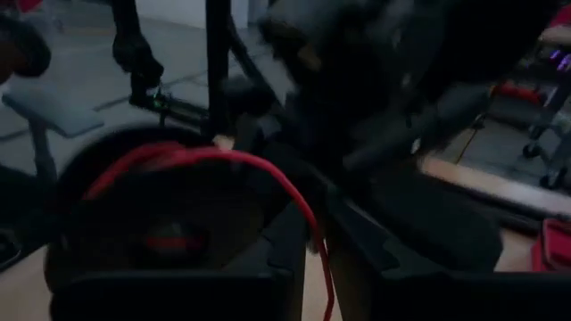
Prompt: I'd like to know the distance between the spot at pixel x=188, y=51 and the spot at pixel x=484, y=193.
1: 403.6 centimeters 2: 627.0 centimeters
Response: 1

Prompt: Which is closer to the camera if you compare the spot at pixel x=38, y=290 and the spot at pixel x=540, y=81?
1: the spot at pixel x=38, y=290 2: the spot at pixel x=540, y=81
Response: 1

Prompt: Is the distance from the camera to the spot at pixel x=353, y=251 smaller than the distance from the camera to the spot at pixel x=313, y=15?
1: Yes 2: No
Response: 1

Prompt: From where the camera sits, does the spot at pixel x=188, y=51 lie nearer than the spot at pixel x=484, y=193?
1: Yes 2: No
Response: 2

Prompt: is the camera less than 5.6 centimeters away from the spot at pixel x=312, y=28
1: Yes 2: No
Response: 2

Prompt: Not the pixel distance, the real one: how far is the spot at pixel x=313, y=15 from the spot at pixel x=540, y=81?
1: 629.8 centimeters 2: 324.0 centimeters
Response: 2

